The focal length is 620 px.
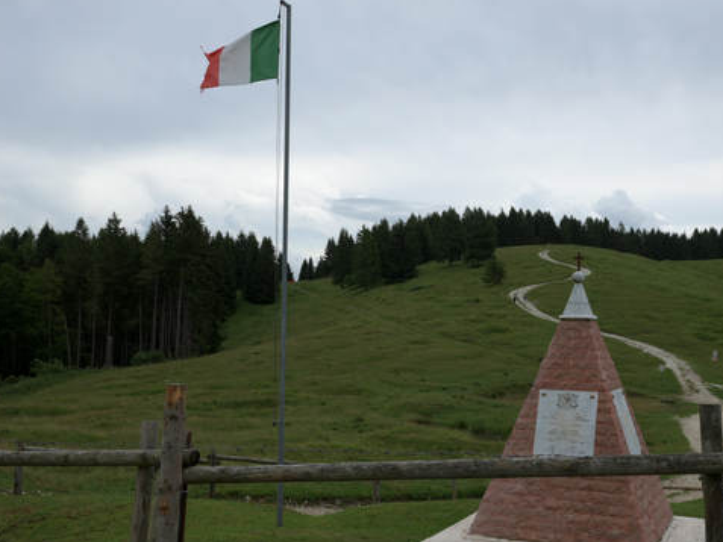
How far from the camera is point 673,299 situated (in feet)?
214

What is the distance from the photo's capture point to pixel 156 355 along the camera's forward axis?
60.9 meters

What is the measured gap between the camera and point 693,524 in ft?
43.0

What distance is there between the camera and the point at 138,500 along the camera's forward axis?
650cm

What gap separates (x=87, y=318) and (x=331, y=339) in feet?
83.5

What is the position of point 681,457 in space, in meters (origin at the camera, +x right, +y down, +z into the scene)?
(2.58, 1.51, 4.82)

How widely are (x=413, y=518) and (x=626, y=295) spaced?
189 feet

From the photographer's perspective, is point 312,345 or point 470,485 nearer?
point 470,485

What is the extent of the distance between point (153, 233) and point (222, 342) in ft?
49.9

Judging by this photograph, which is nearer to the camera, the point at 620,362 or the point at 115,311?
the point at 620,362

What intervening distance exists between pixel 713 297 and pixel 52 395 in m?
66.1

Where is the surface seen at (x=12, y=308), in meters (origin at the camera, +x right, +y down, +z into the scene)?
(-30.86, 3.35, 58.47)

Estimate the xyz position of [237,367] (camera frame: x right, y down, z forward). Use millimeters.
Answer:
(-9605, 7561, 49742)

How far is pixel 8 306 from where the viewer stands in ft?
191

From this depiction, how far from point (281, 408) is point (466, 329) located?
44804 millimetres

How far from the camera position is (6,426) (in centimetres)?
3107

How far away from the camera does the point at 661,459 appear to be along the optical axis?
4844mm

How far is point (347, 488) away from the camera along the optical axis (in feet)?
69.4

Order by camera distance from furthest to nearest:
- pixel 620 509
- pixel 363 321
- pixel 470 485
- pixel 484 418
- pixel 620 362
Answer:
pixel 363 321
pixel 620 362
pixel 484 418
pixel 470 485
pixel 620 509

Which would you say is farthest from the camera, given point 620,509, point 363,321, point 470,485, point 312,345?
point 363,321

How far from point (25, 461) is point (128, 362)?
64.8 metres

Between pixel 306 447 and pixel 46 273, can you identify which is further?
pixel 46 273

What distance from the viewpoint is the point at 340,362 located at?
50.0 meters
